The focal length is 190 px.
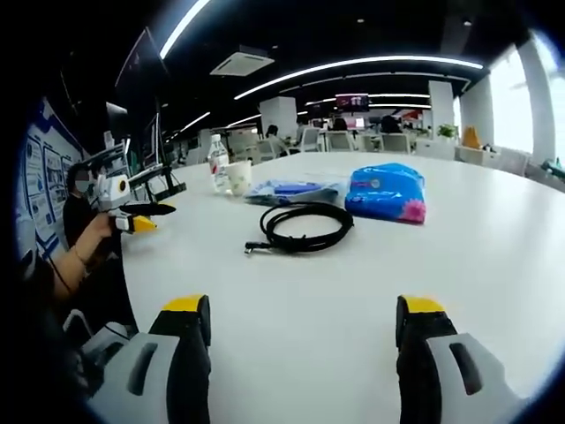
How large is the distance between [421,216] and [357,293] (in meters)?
0.168

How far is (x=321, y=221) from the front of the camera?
294 mm

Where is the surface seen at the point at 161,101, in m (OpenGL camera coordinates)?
(-3.502, 2.914, -3.120)

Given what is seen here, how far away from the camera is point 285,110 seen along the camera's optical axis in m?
4.754

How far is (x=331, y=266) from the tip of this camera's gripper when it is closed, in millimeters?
71

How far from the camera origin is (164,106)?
343.1 cm

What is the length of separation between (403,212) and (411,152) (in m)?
2.788

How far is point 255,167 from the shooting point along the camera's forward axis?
91.9 cm

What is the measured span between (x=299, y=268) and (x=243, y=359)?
4.51 inches

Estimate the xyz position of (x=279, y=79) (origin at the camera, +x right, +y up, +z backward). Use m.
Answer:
(-0.476, 3.271, -3.641)

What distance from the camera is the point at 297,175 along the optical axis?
0.614 metres

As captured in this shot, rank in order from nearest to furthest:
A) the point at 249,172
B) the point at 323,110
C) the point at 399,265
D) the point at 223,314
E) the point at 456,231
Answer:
the point at 223,314 < the point at 399,265 < the point at 456,231 < the point at 249,172 < the point at 323,110

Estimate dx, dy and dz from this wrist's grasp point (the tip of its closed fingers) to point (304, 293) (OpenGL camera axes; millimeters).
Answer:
(-7, -18, -36)

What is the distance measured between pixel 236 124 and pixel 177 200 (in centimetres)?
526.5

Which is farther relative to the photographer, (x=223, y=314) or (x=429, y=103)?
(x=429, y=103)

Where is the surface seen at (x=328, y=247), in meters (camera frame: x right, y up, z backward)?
(0.037, -0.040, -0.226)

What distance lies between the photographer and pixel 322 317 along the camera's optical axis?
0.447ft

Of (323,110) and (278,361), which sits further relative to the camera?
(323,110)

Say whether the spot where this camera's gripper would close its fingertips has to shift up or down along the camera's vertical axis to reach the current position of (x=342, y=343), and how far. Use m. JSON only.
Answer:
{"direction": "down", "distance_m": 0.038}

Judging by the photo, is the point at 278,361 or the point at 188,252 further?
the point at 188,252

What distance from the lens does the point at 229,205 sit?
16.68 inches

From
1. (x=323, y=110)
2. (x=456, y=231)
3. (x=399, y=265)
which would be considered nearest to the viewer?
(x=399, y=265)

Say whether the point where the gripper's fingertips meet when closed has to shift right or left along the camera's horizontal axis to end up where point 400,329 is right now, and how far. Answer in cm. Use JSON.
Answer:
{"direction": "right", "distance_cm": 4.2}

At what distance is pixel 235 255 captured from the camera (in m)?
0.232

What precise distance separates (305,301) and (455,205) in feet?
1.136

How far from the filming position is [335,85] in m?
4.234

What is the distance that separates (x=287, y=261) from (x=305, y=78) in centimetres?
524.8
